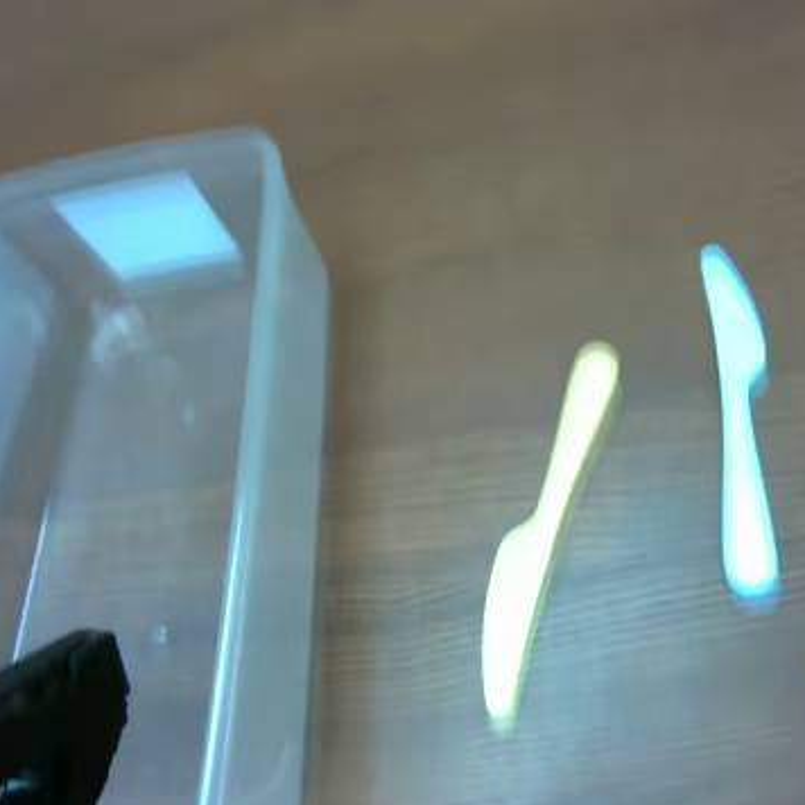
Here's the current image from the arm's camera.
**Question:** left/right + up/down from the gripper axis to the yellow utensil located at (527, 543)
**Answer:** Right by 0.030 m and down by 0.127 m.

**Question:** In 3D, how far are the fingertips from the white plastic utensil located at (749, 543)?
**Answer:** Around 0.257 m.

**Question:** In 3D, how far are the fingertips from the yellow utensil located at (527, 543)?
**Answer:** Around 0.247 m.

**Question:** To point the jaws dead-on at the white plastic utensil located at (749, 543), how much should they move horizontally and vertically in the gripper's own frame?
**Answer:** Right by 0.124 m and down by 0.116 m.

